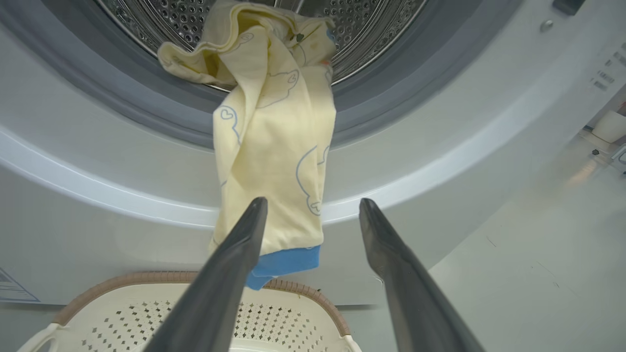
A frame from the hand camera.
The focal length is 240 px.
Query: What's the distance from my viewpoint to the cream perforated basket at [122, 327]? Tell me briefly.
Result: The cream perforated basket at [122, 327] is at a depth of 27 cm.
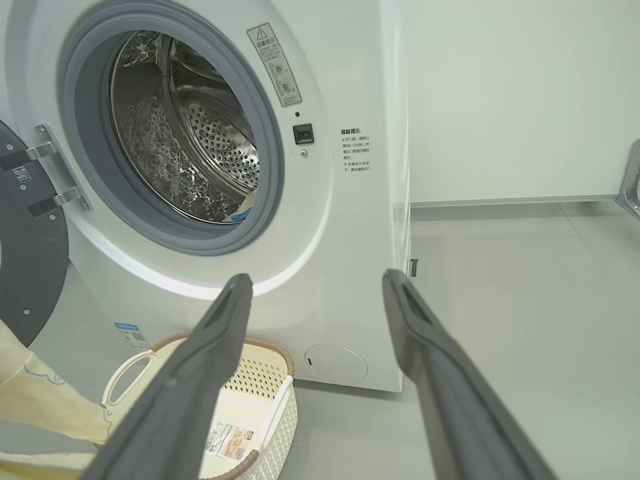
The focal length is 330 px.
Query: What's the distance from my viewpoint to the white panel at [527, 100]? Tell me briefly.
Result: The white panel at [527, 100] is at a depth of 81 cm.
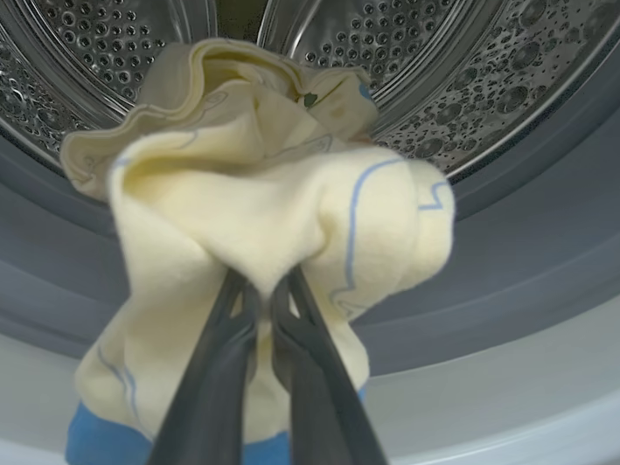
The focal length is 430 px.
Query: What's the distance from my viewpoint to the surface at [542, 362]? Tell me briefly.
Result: The surface at [542, 362] is at a depth of 18 cm.
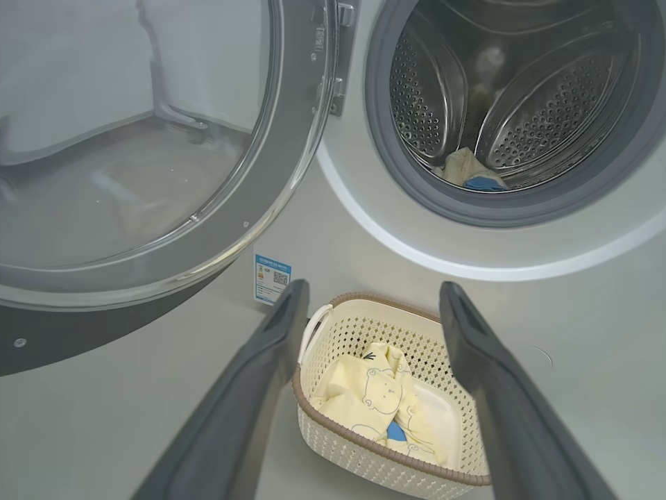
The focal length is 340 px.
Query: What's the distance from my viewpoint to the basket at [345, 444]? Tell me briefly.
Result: The basket at [345, 444] is at a depth of 38 cm.
